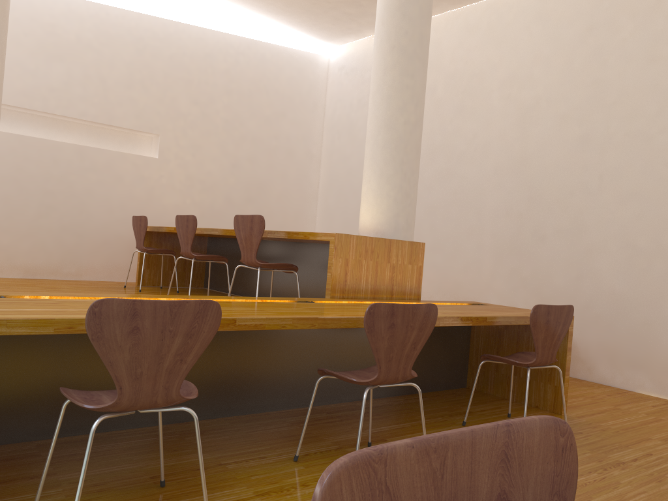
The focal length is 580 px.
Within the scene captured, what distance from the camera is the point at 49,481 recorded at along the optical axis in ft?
6.52

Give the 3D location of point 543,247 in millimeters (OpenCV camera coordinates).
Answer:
(1846, -26, 5107)

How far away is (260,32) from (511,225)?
4054 mm

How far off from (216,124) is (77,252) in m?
2.15

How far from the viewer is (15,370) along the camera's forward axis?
2.31m

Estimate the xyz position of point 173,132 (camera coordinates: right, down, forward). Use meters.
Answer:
(-1.80, -1.32, 6.50)

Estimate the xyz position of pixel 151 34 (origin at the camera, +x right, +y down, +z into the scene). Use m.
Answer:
(-1.99, -2.35, 6.29)

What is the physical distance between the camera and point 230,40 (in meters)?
6.88

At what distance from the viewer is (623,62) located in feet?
15.3

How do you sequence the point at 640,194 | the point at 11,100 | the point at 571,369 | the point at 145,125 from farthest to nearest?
1. the point at 145,125
2. the point at 11,100
3. the point at 571,369
4. the point at 640,194

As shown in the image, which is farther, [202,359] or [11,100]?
[11,100]

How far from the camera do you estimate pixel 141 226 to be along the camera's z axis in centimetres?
530

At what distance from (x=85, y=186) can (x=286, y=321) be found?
14.8ft

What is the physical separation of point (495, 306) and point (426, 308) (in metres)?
1.67

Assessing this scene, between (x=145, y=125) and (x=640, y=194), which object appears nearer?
(x=640, y=194)

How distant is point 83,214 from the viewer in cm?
595

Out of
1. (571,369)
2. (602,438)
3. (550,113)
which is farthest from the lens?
(550,113)

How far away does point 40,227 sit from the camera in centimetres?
570

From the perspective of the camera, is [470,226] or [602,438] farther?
[470,226]

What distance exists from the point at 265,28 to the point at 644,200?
492 centimetres

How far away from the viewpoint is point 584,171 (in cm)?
485

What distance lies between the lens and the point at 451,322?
2.82 metres

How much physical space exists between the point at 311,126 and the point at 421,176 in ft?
6.60
